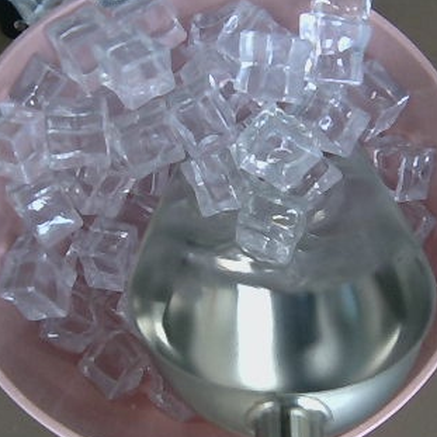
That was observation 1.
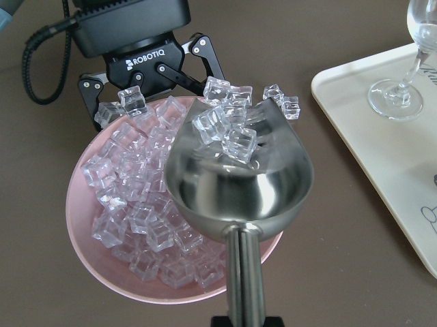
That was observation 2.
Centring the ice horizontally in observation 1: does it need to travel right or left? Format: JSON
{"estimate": "right"}
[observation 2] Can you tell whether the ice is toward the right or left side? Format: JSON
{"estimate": "left"}
